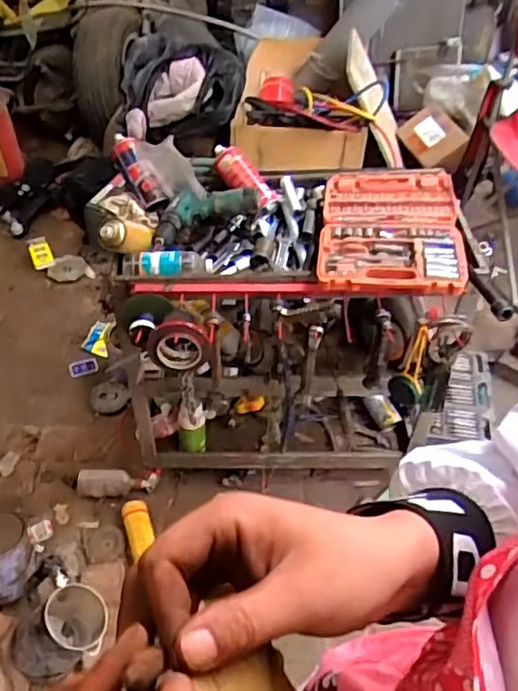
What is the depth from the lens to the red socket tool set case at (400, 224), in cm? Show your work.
Opposite edges: (318, 241), (464, 242)
Physical size across the view ≈ 28.5 cm
Size in the image = √((464 - 318)² + (242 - 241)²) = 146 px
Focal length ≈ 620 px
Depth = focal length × physical size / size in the image = 620 × 28.5 / 146 = 121.0 cm
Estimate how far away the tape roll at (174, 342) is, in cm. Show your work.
Opposite edges: (145, 347), (212, 347)
Physical size across the view ≈ 12.2 cm
Size in the image = 212 - 145 = 67 px
Depth = focal length × physical size / size in the image = 620 × 12.2 / 67 = 112.9 cm
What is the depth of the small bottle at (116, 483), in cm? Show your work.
Opposite edges: (75, 481), (158, 481)
Physical size across the view ≈ 22.7 cm
Size in the image = 158 - 75 = 83 px
Depth = focal length × physical size / size in the image = 620 × 22.7 / 83 = 169.6 cm
